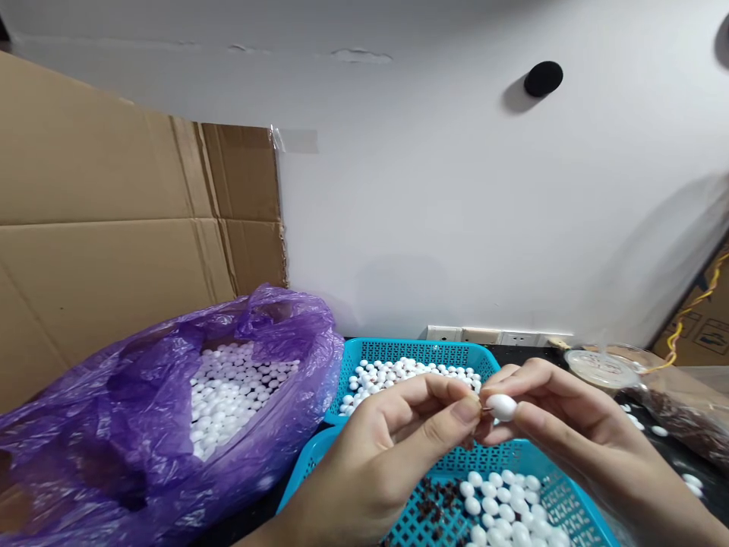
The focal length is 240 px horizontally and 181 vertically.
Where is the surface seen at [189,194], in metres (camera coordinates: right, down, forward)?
(-0.297, -0.181, 0.462)

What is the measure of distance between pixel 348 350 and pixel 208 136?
0.548 m

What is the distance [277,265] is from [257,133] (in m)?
0.304

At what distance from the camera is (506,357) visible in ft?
1.694

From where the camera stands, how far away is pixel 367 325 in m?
0.585

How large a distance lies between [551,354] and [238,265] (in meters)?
0.755

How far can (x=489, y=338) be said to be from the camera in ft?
1.820

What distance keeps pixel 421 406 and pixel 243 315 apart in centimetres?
37.5

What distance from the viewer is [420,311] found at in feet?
1.830

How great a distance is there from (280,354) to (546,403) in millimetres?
371

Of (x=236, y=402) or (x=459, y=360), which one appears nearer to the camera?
(x=236, y=402)

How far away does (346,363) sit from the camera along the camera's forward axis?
463 millimetres

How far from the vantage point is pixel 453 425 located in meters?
0.114

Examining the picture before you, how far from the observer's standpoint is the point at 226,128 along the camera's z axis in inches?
17.01

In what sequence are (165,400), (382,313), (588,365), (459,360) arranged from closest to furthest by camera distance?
(165,400) → (588,365) → (459,360) → (382,313)

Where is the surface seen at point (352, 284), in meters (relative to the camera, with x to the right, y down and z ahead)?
(-0.024, 0.032, 0.567)

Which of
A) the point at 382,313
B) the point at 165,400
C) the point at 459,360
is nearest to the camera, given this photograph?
the point at 165,400

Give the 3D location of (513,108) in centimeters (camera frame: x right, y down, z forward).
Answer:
(24.7, -36.6, 37.1)

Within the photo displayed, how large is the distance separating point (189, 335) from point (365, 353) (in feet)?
0.965

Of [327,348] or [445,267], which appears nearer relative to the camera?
[327,348]

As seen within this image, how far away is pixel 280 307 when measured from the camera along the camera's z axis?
526mm

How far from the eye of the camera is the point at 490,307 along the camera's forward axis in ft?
1.734
